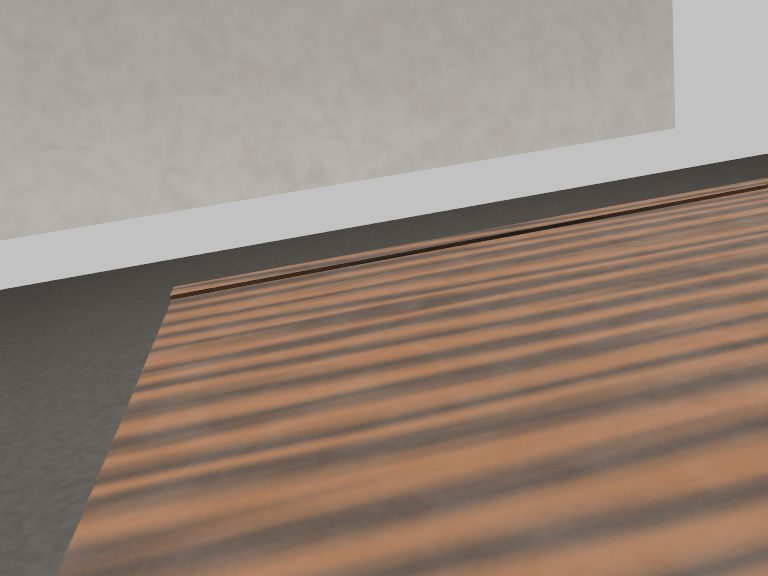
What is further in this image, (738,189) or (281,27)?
(281,27)

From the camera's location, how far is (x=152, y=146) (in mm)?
9474

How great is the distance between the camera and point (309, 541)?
13.19 inches

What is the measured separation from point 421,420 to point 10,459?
98.51 inches

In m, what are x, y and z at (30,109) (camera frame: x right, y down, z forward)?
(-4.880, -2.464, 9.044)

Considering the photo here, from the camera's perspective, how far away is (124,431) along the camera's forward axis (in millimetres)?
495

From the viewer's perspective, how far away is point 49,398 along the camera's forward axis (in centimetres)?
298.8

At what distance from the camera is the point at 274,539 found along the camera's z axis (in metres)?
0.341

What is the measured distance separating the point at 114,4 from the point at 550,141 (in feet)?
22.285

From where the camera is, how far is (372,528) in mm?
338

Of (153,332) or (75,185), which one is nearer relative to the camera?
(153,332)

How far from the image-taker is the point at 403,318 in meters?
0.660

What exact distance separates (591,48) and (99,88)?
294.34 inches

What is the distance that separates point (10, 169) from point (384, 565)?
10.441 m

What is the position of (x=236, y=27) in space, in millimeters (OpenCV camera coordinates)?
(-2101, -3710, 9331)

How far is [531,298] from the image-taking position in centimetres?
66.3

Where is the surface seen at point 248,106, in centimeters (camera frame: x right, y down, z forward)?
(-198.8, -266.3, 961.3)

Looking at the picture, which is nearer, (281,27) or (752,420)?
(752,420)

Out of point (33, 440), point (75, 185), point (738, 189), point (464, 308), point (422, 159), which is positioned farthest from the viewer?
point (422, 159)

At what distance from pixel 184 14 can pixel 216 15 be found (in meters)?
0.434

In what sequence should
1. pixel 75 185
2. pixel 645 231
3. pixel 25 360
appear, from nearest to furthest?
1. pixel 645 231
2. pixel 25 360
3. pixel 75 185

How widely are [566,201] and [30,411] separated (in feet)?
15.140

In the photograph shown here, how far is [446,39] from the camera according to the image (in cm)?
996.6
